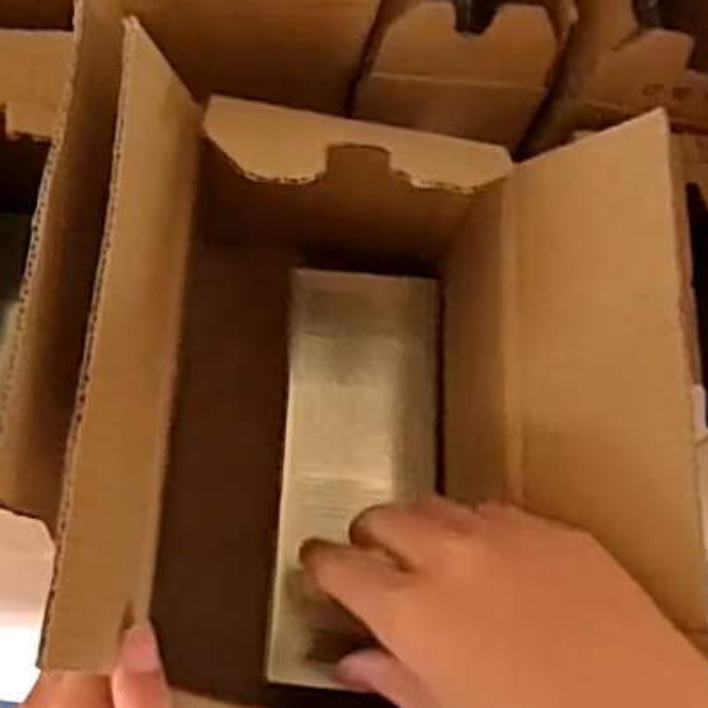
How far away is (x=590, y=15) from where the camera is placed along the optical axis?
484mm

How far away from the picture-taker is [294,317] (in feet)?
1.612

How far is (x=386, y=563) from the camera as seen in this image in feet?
1.134

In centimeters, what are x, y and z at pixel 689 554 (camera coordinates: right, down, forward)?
(10.0, 6.0, 33.1)

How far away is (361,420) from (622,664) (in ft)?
0.649

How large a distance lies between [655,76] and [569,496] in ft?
0.720

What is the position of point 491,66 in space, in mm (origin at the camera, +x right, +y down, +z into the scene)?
(64, -139, 483)

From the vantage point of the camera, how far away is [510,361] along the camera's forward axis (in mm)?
398

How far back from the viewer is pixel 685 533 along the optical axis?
333 mm

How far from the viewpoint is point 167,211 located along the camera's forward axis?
37.2 cm

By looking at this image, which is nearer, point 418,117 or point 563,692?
point 563,692

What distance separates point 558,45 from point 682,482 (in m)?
0.234

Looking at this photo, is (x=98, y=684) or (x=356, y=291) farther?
(x=356, y=291)

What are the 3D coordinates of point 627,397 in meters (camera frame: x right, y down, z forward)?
(0.090, 0.013, 0.357)

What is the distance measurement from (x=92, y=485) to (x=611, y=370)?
182mm

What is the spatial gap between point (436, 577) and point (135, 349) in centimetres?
12.5

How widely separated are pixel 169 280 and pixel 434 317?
0.562 feet

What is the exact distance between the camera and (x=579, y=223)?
383mm

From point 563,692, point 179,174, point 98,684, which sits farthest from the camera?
point 179,174

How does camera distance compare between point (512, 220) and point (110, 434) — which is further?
point (512, 220)

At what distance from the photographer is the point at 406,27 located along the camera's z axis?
0.464 meters

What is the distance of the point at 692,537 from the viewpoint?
332 millimetres

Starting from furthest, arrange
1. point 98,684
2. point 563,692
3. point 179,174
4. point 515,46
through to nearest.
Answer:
point 515,46 > point 179,174 > point 98,684 > point 563,692
